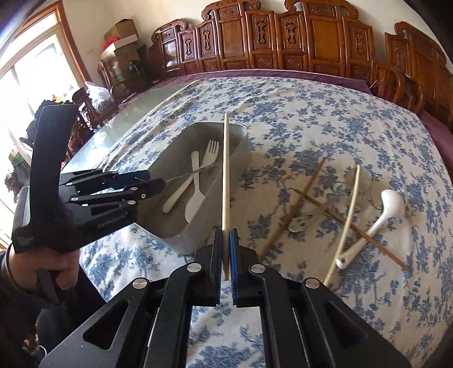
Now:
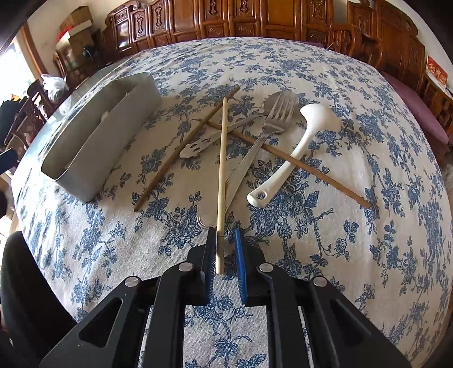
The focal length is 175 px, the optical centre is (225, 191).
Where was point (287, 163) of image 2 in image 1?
[363, 238]
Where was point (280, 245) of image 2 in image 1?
[354, 299]
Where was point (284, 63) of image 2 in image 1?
[349, 122]
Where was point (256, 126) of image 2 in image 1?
[341, 203]
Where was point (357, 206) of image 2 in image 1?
[400, 269]
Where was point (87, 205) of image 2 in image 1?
[185, 258]
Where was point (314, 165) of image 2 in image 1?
[378, 239]
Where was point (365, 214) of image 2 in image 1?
[403, 275]
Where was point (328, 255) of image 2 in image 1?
[379, 303]
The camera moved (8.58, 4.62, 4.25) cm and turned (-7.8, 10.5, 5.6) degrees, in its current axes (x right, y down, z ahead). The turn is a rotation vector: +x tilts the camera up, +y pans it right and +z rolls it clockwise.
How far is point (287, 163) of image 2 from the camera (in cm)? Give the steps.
In image 1: (363, 238)
Lens distortion: too large to triangulate
Depth by eye ~ 15.3 cm
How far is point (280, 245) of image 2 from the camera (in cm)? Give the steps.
In image 1: (354, 299)
Lens distortion: too large to triangulate
Depth by eye ~ 12.2 cm
